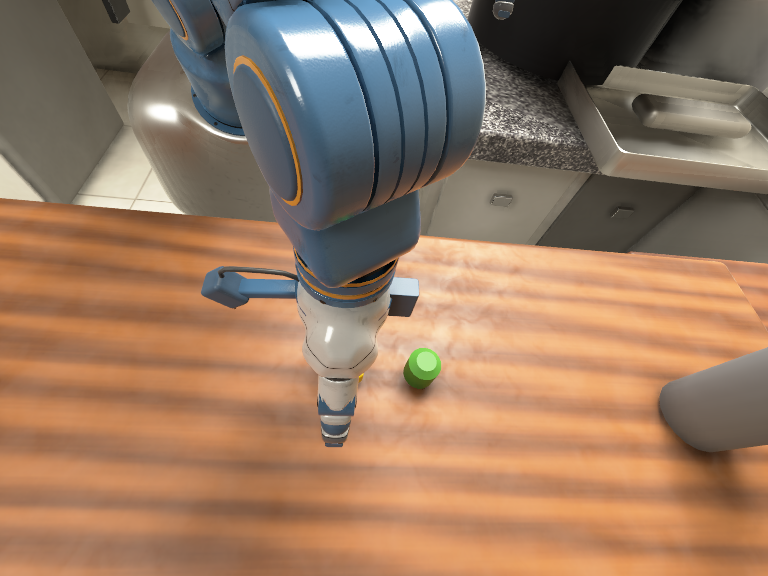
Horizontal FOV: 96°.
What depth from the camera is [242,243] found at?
0.509m

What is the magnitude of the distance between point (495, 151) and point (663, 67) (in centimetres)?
65.9

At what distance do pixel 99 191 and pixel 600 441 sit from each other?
7.168ft

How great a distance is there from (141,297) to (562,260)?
0.627 m

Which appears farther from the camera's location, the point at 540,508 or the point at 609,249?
the point at 609,249

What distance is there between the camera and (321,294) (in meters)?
0.190

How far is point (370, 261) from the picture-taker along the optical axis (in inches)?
6.55

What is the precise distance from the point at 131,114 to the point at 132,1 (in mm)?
1977

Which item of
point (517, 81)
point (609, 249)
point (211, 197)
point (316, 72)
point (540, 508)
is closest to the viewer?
point (316, 72)

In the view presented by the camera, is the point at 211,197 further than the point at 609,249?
No

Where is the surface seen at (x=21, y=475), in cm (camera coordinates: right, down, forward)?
(-35.1, 18.2, 33.4)

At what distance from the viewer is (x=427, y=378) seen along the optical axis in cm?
39.9

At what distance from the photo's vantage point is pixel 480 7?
3.106 ft

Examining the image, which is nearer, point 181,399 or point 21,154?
point 181,399

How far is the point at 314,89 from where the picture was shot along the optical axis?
87mm

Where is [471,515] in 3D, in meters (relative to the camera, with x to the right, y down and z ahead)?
(0.093, 0.241, 0.365)

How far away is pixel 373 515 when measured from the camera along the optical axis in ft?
1.160

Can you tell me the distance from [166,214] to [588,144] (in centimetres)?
85.8

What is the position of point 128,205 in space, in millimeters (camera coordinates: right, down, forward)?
(-1233, -398, 1663)

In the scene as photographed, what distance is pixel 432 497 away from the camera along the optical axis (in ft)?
1.210

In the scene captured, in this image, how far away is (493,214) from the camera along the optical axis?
1.167 metres

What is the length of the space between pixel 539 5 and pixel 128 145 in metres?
2.053

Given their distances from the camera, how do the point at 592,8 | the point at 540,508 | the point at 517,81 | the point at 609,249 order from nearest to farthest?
the point at 540,508, the point at 592,8, the point at 517,81, the point at 609,249
